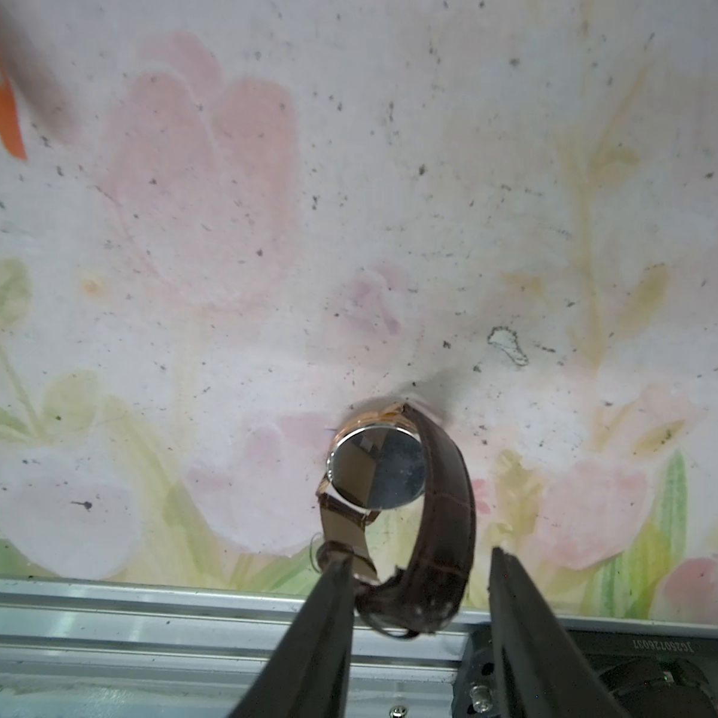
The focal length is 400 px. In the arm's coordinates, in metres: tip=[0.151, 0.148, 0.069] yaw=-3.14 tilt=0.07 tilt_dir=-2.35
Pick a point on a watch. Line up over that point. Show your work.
Watch: pixel (377, 465)
Spot straight below the gripper: (413, 442)
Error right in the image ~ -0.014 m
Error up in the image ~ -0.012 m
Image right, in the arm's axes = (cos(yaw), sin(yaw)) = (cos(-3.14), sin(-3.14)) = (-1.000, -0.002)
Image up, in the arm's axes = (-sin(yaw), cos(yaw)) = (0.002, -1.000)
Move = error right * image right + error up * image up = -0.014 * (-1.000, -0.002) + (-0.012) * (0.002, -1.000) = (0.014, 0.012) m
New position = tip + move = (0.151, 0.148) + (0.014, 0.012) = (0.165, 0.160) m
Length of the move = sqrt(0.014**2 + 0.012**2) = 0.018 m
Lined up already (within 0.02 m)? 0.018 < 0.02, so yes
